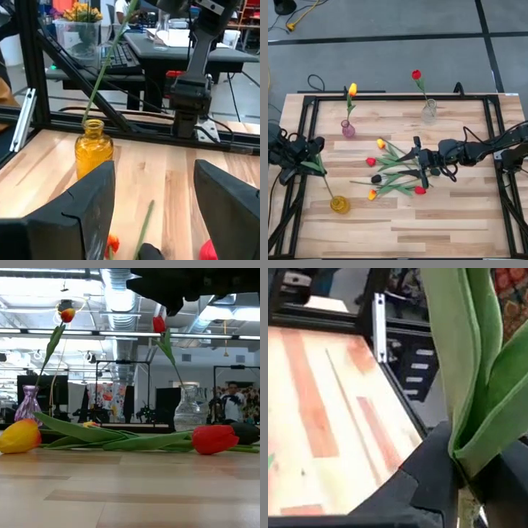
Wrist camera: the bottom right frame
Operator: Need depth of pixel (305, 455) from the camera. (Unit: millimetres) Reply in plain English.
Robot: Seen from the camera, pixel (305, 455) lies at a depth of 514 millimetres.
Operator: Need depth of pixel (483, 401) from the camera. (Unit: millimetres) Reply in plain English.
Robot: Seen from the camera, pixel (483, 401) lies at a depth of 90 millimetres.
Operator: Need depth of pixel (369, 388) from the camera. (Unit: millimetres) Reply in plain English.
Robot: Seen from the camera, pixel (369, 388) lies at a depth of 694 millimetres.
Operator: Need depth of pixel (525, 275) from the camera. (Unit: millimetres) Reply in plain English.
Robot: Seen from the camera, pixel (525, 275) lies at a depth of 2432 millimetres.
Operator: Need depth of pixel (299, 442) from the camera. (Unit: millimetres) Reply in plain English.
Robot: Seen from the camera, pixel (299, 442) lies at a depth of 531 millimetres.
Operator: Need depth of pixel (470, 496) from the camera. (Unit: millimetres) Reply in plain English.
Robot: Seen from the camera, pixel (470, 496) lies at a depth of 94 millimetres.
